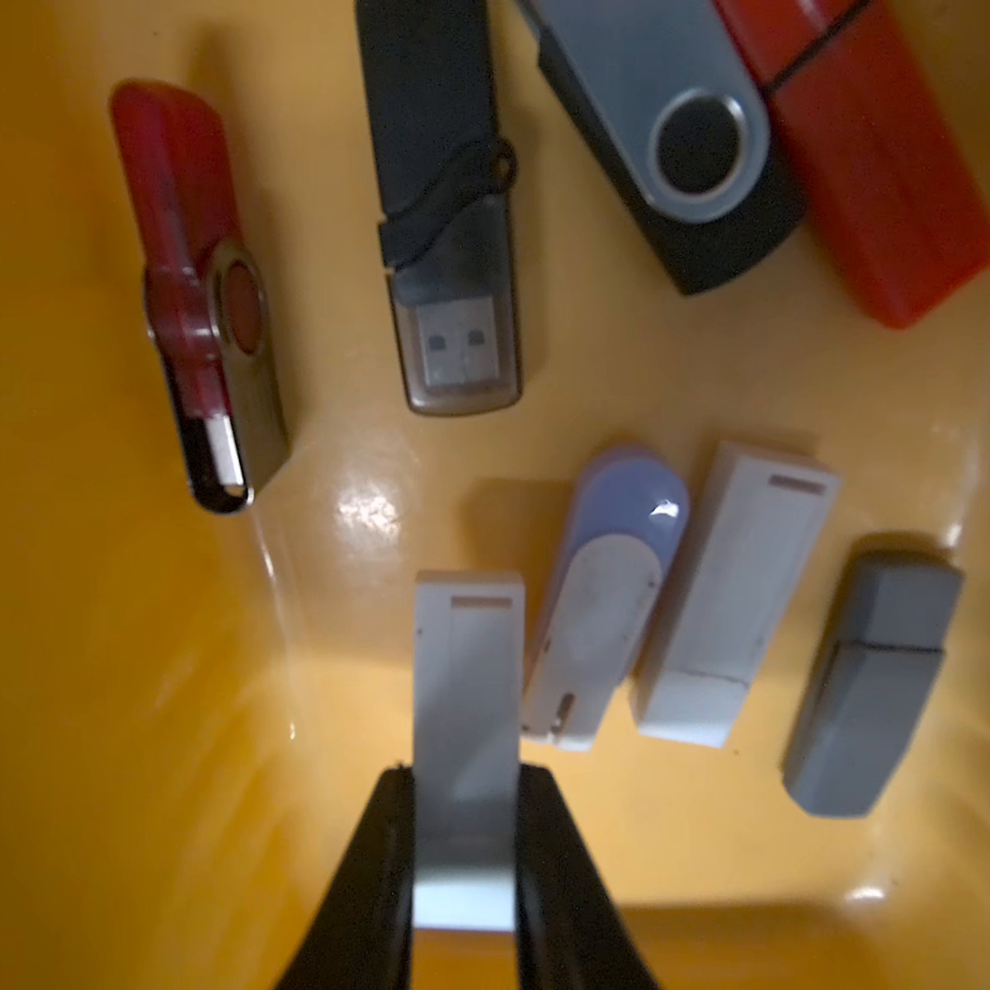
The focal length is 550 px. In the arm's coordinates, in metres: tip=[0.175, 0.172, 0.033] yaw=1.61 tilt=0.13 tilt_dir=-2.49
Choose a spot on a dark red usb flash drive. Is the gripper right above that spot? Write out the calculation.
Dark red usb flash drive: at (905, 224)
Going straight down, the gripper lands at: (446, 801)
Gap right in the image ≈ 0.061 m
Gap up in the image ≈ 0.086 m
Image right, in the arm's axes = (cos(yaw), sin(yaw)) = (cos(1.61), sin(1.61)) = (-0.039, 0.999)
Image up, in the arm's axes = (-sin(yaw), cos(yaw)) = (-0.999, -0.039)
Move = gap right × image right + gap up × image up = 0.061 × (-0.039, 0.999) + 0.086 × (-0.999, -0.039) = (-0.088, 0.058) m
New position = tip + move = (0.175, 0.172) + (-0.088, 0.058) = (0.087, 0.230) m
Distance to move = √((-0.088)² + 0.058²) = 0.105 m
Lined up (within 0.02 m)? 0.105 ≥ 0.02, so no
